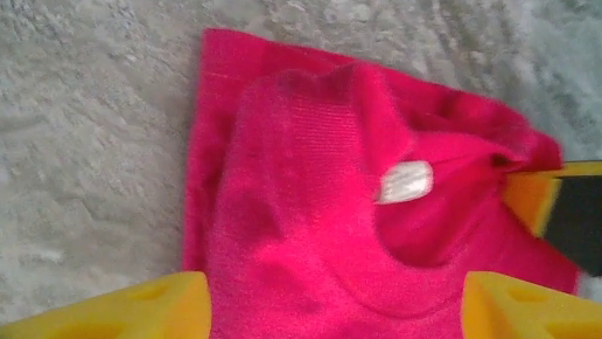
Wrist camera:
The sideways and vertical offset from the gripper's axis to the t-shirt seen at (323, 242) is 3 millimeters left and 21 millimeters down.
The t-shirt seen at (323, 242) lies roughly 47 millimeters from the fingertips.
